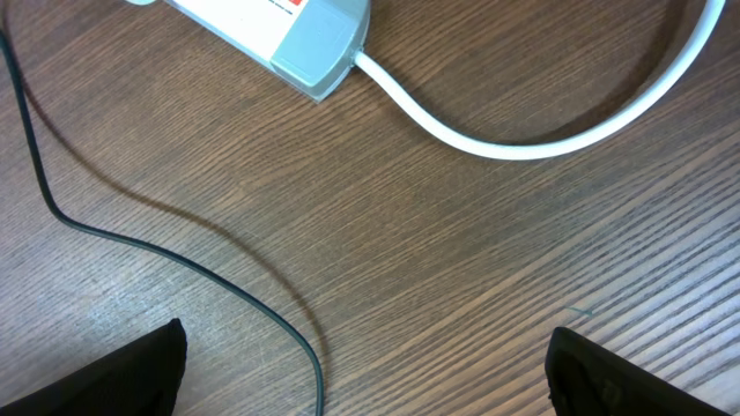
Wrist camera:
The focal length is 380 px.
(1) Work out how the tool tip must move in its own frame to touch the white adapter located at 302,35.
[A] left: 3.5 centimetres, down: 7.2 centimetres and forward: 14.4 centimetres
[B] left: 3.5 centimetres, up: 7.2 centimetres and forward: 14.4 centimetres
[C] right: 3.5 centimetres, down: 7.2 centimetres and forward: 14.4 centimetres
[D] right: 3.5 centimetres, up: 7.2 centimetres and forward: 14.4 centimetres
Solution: [B]
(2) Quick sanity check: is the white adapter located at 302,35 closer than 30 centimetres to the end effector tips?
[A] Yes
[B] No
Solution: [A]
